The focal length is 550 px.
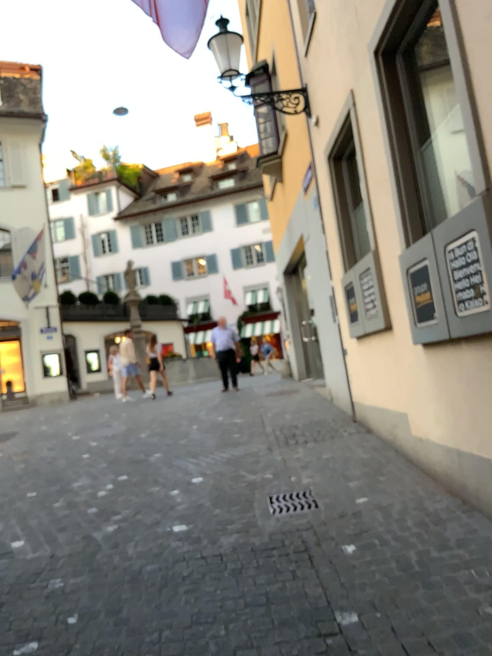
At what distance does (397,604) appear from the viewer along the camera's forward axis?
268 centimetres

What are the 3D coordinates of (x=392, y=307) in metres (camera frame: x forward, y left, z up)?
(4.74, -1.26, 0.11)

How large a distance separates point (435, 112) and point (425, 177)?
18.9 inches

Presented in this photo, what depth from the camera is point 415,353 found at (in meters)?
4.36

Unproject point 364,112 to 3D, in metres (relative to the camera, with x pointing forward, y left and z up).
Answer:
(4.70, -1.01, 1.76)

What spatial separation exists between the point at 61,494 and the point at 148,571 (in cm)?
191

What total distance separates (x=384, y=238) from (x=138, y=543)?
3045mm

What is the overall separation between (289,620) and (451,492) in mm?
1831

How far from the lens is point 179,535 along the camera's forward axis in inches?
149

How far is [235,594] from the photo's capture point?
292 centimetres

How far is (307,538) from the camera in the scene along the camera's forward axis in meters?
3.58

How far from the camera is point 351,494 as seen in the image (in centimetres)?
429

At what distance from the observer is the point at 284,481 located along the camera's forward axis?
4836mm

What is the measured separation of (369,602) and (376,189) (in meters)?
3.18

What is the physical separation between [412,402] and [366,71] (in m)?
2.71

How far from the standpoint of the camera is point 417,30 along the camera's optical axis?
13.2ft

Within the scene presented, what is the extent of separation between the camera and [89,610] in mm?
2869

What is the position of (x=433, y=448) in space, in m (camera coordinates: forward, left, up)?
(4.22, -1.43, -0.97)
